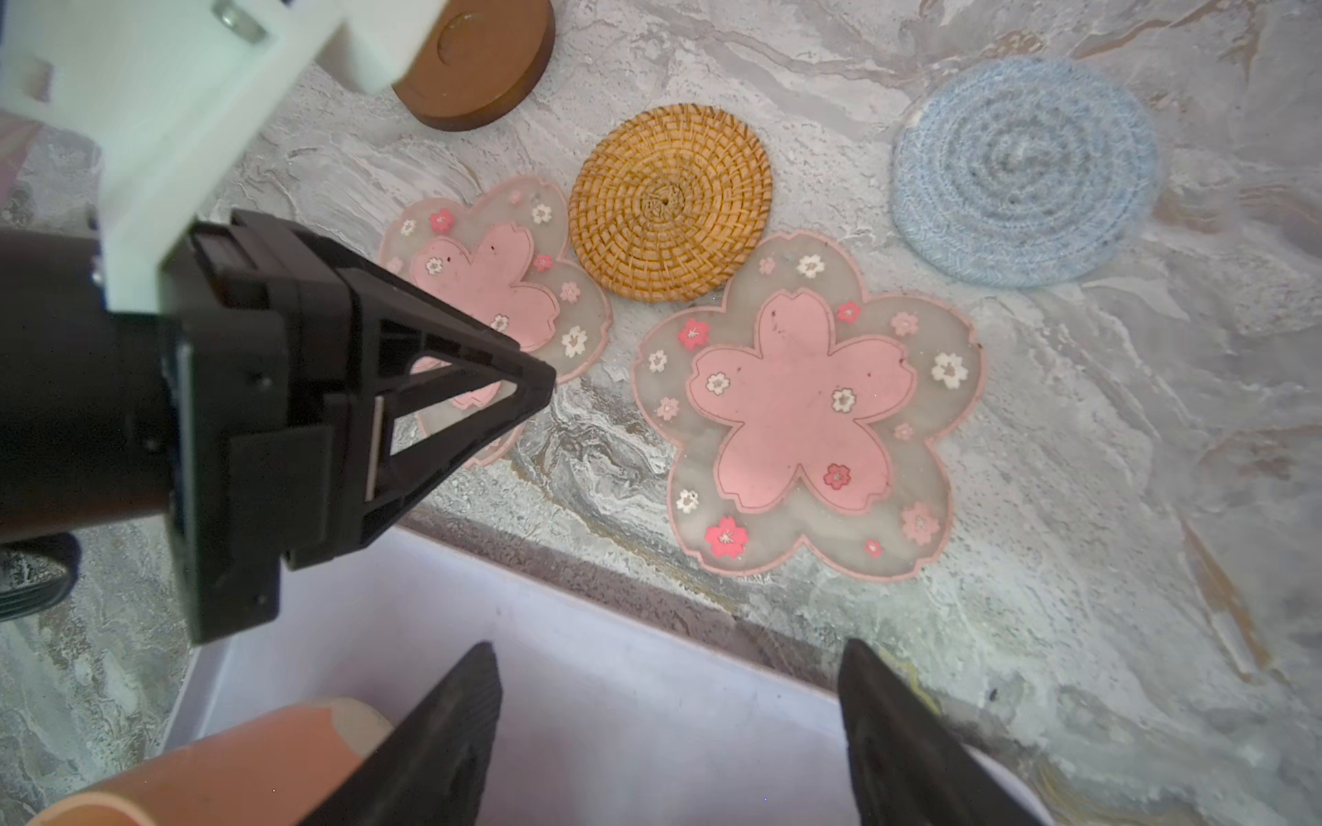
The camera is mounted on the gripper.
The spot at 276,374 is 151 mm above the table.
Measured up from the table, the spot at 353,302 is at 138 mm.
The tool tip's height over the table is 115 mm.
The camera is 216 mm above the table.
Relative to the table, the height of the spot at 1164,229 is 0 mm.
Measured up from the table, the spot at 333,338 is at 140 mm.
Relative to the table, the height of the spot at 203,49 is 167 mm.
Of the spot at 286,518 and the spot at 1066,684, the spot at 286,518 is higher.
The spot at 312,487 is 134 mm above the table.
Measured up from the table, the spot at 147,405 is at 152 mm.
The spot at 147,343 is 154 mm above the table.
